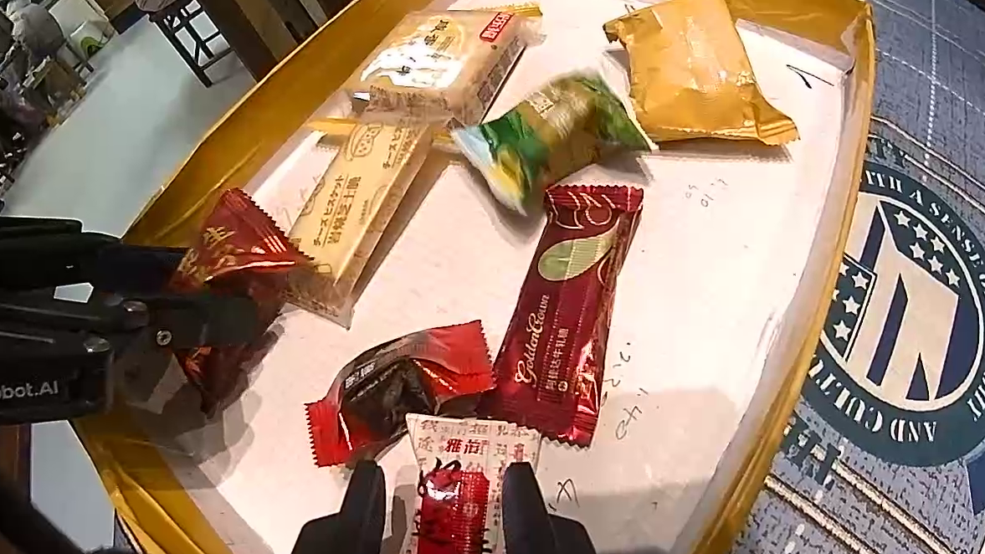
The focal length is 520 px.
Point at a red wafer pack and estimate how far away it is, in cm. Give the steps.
Pixel: (552, 356)
Edge pixels: (521, 290), (610, 317)
Size in pixels = √((610 - 521)² + (317 - 290)²) = 93 px
Real size ≈ 2.8 cm
Distance = focal length × real size / size in pixels = 520 × 2.8 / 93 = 15.7 cm
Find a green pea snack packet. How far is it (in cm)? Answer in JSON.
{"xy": [561, 130], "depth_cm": 15.8}
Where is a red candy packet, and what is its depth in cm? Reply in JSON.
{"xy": [240, 255], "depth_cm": 16.8}
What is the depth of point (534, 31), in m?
0.22
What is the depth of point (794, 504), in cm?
11.4
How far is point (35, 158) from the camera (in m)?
2.88
